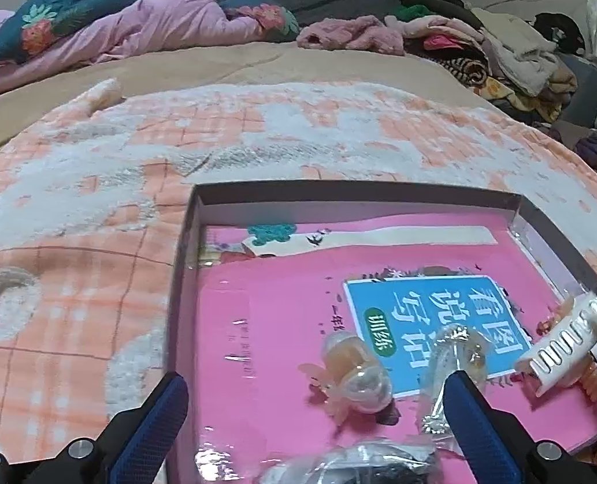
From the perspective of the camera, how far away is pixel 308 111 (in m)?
0.525

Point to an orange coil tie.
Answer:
(592,385)

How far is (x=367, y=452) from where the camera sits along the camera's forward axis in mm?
114

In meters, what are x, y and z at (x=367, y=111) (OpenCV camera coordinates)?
(0.113, -0.220, 0.561)

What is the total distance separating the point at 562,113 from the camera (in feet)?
4.440

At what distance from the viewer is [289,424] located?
15.4cm

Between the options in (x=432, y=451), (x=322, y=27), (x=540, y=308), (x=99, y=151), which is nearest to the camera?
(x=432, y=451)

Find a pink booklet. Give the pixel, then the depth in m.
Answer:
(268, 321), 0.203 m

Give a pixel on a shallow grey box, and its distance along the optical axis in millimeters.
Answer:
(184,286), 191 millimeters

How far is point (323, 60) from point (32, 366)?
1.030 meters

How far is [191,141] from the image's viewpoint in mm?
403

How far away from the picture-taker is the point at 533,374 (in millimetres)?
157

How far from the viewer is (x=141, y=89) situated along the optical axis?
66.5cm

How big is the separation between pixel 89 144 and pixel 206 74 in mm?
440

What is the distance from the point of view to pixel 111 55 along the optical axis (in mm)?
1057

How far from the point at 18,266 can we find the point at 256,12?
4.422ft

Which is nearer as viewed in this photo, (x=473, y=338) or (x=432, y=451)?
(x=432, y=451)

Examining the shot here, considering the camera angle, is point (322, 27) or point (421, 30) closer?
point (322, 27)

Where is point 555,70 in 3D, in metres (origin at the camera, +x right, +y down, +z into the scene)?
(1.234, -0.901, 1.262)

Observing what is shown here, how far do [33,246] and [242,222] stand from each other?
164 mm
